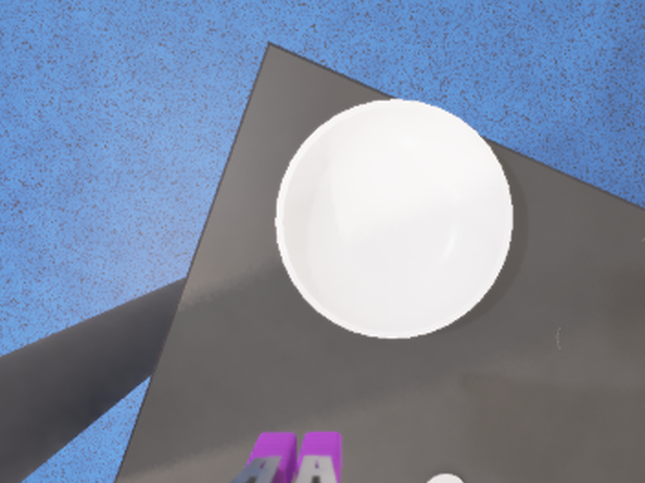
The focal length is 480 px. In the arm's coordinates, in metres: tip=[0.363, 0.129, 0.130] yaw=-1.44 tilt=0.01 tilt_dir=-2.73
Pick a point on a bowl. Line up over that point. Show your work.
Bowl: pixel (394, 218)
Spot straight below the gripper: (333, 321)
Offset right in the picture ≈ 0.033 m
Offset up in the picture ≈ 0.055 m
Picture right, in the arm's axes = (cos(yaw), sin(yaw)) = (cos(-1.44), sin(-1.44)) = (0.130, -0.991)
Picture up, in the arm's axes = (-sin(yaw), cos(yaw)) = (0.991, 0.130)
Move = offset right × picture right + offset up × picture up = 0.033 × (0.130, -0.991) + 0.055 × (0.991, 0.130) = (0.059, -0.026) m
Target = tip + move = (0.363, 0.129) + (0.059, -0.026) = (0.422, 0.103) m
Distance to move = √(0.059² + (-0.026)²) = 0.064 m
Lined up already (within 0.02 m)? 0.064 ≥ 0.02, so no
